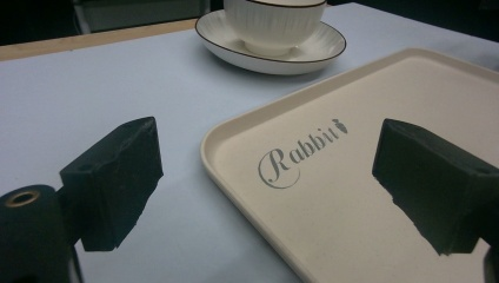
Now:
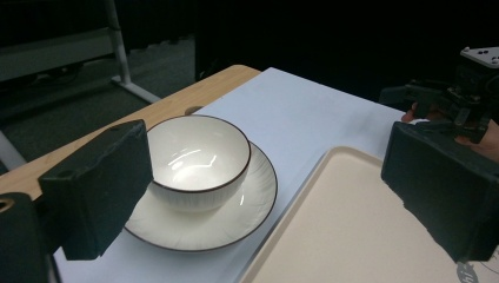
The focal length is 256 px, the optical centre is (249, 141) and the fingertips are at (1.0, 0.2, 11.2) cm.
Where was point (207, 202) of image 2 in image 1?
[281, 22]
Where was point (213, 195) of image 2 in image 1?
[287, 13]
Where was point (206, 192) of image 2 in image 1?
[281, 7]
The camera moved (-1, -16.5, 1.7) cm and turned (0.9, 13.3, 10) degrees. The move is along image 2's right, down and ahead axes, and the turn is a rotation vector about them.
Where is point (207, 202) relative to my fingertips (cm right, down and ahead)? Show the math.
In image 1: (281, 22)
Lens distortion: small
With the camera's turn undone = (281, 22) rotated by (-0.9, -13.3, -10) degrees = (201, 27)
Shift in y = 27 - 202 = -175 px
Pixels from centre = 27 - 141 = -114 px
Depth = (focal length * move down - pixels from centre * move ahead) / shift = (256 * (-16.5) - (-114) * 1.7) / (-175) = (-4224 - (-193.8)) / (-175) = -4030.2 / (-175) = 23.0 cm
Right of the camera = (x - centre x) * depth / focal length = (207 - 249) * 23.0 / 256 = -3.8 cm
Down from the camera = (y - centre y) * depth / focal length = (202 - 141) * 23.0 / 256 = 5.5 cm
From the fingertips = (right, down, depth) - fingertips = (-3.8, 5.5, 23.0) - (1.0, 0.2, 11.2) = (-4.8, 5.3, 11.8) cm
If I closed now, would that point be between the fingertips? no
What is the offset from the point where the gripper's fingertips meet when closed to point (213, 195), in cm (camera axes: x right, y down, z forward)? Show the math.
In image 1: (287, 13)
Lens distortion: small
With the camera's turn undone = (287, 13) rotated by (-0.9, -13.3, -10) degrees = (205, 18)
Shift in y = 18 - 195 = -177 px
Pixels from centre = 18 - 141 = -123 px
Depth = (focal length * move down - pixels from centre * move ahead) / shift = (256 * (-16.5) - (-123) * 1.7) / (-177) = (-4224 - (-209.1)) / (-177) = -4014.9 / (-177) = 22.7 cm
Right of the camera = (x - centre x) * depth / focal length = (213 - 249) * 22.7 / 256 = -3.2 cm
Down from the camera = (y - centre y) * depth / focal length = (195 - 141) * 22.7 / 256 = 4.8 cm
From the fingertips = (right, down, depth) - fingertips = (-3.2, 4.8, 22.7) - (1.0, 0.2, 11.2) = (-4.2, 4.6, 11.5) cm
If I closed now, would that point be between the fingertips? no
